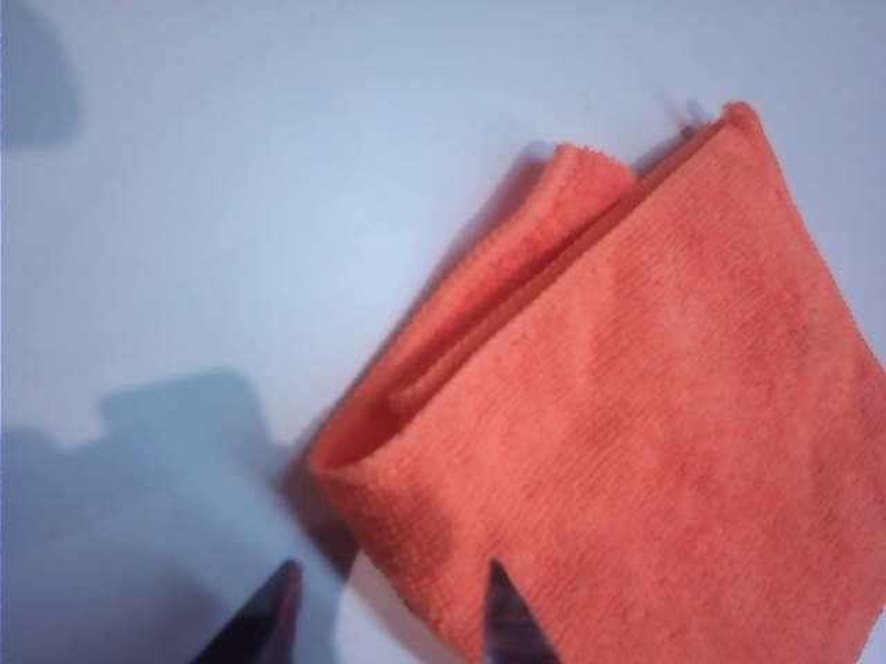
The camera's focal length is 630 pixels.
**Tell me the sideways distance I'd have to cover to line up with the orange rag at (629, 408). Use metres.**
0.052 metres right

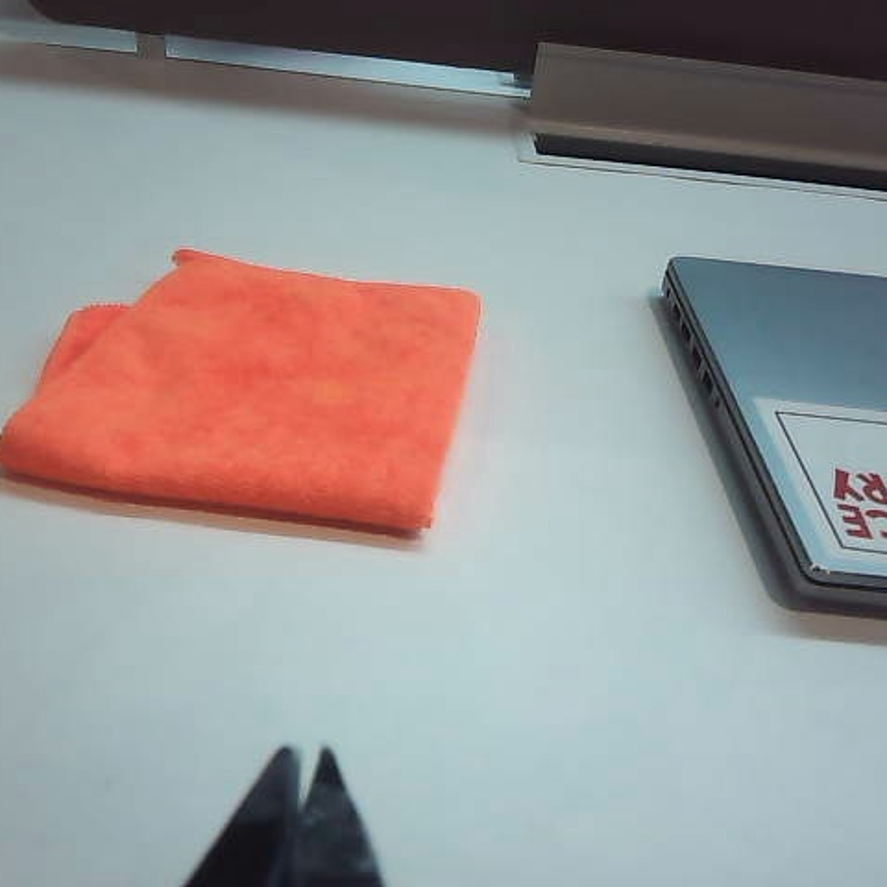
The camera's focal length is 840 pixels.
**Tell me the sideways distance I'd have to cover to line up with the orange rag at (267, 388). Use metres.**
0.041 metres left

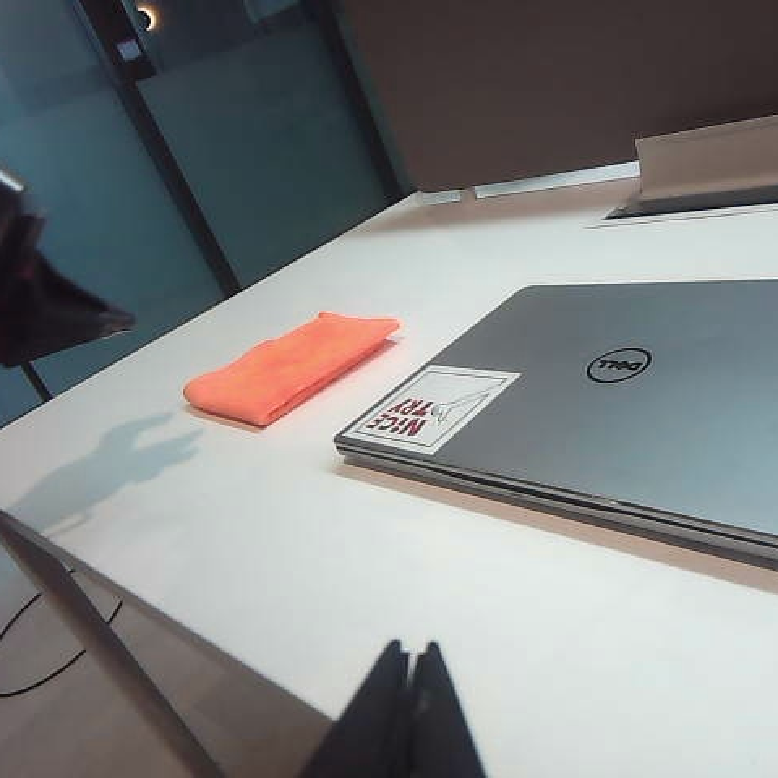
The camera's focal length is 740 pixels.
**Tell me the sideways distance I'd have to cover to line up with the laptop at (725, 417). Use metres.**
0.124 metres right

